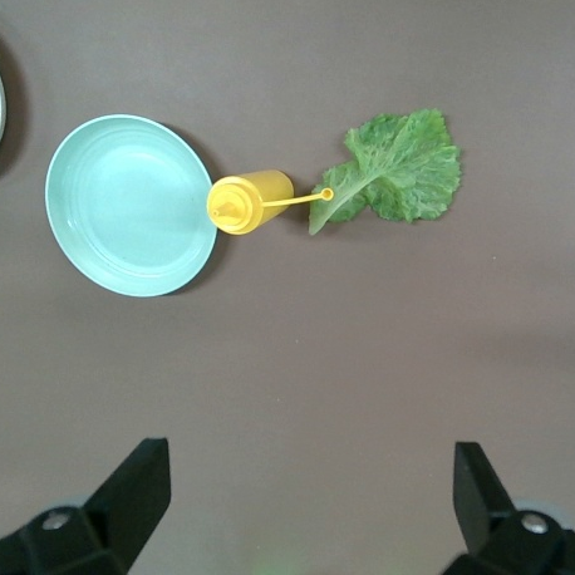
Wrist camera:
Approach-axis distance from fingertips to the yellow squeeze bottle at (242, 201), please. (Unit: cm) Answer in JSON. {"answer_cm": 23.3}
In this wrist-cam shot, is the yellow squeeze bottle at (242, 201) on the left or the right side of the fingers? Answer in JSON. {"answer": "left"}
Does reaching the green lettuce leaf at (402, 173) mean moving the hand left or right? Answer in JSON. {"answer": "right"}
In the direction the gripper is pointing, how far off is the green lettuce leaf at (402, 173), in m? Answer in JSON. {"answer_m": 0.345}
